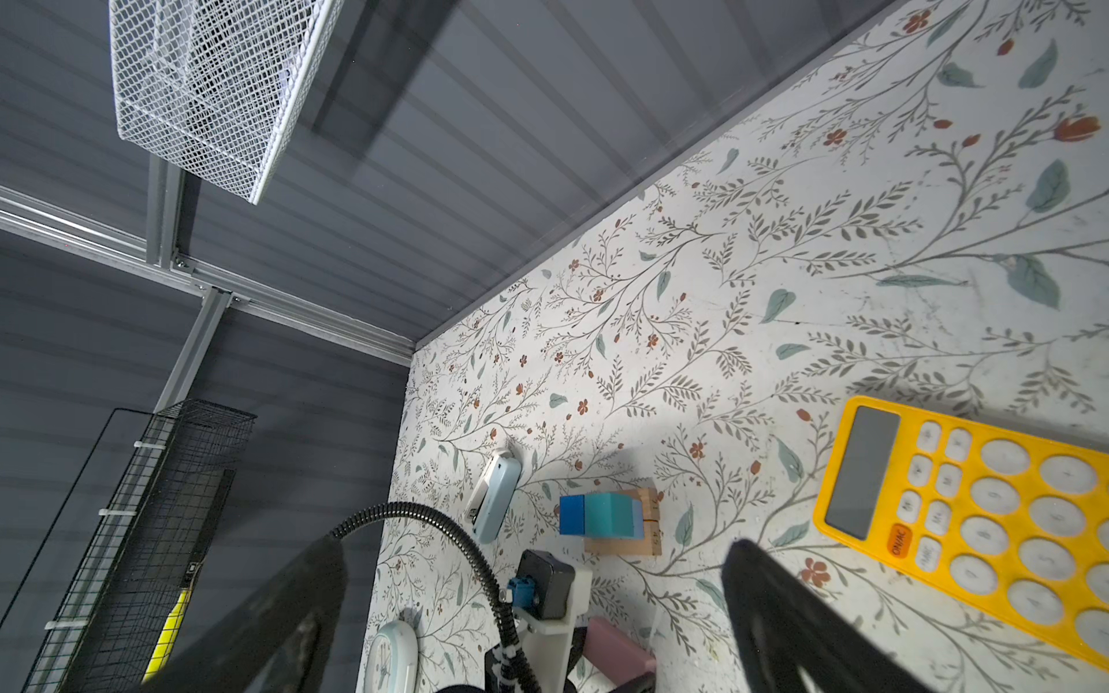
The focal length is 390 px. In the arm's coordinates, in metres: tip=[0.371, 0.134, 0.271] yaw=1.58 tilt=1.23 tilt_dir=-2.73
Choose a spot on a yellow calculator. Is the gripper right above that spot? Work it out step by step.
Yellow calculator: at (972, 503)
Spot straight below the gripper: (836, 588)
Gap right in the image ≈ 0.078 m
Gap up in the image ≈ 0.033 m
Image right, in the arm's axes = (cos(yaw), sin(yaw)) = (cos(1.58), sin(1.58)) = (-0.009, 1.000)
Image up, in the arm's axes = (-sin(yaw), cos(yaw)) = (-1.000, -0.009)
Move = gap right · image right + gap up · image up = 0.078 · (-0.009, 1.000) + 0.033 · (-1.000, -0.009) = (-0.034, 0.078) m
New position = tip + move = (0.371, 0.134) + (-0.034, 0.078) = (0.337, 0.212) m
Length of the move = √((-0.034)² + 0.078²) = 0.085 m
Lined up (within 0.02 m)? 0.085 ≥ 0.02, so no
